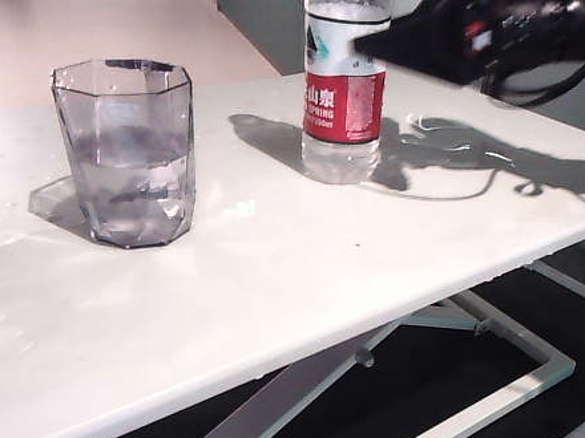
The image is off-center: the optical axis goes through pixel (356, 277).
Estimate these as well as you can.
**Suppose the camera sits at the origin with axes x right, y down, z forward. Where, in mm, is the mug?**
(-138, -76, 359)

